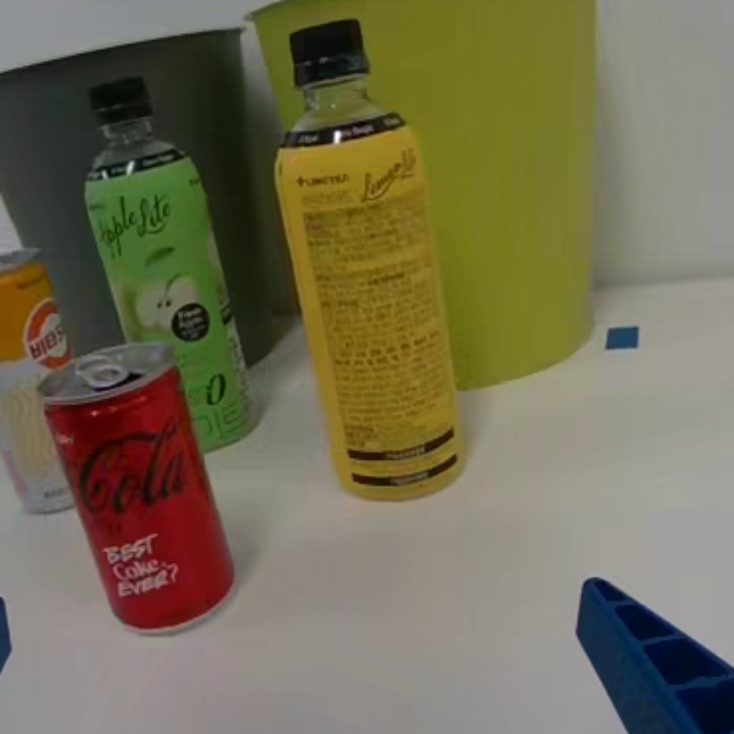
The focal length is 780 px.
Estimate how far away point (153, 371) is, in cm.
27.8
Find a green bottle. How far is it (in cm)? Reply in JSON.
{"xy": [149, 221], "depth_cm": 40.3}
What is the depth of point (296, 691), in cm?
26.5
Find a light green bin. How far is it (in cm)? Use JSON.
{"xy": [496, 76], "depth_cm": 38.8}
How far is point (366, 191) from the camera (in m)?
0.306
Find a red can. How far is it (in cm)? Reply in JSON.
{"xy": [133, 465], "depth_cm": 28.0}
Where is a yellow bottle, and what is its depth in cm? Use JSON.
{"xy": [356, 205], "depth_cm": 30.8}
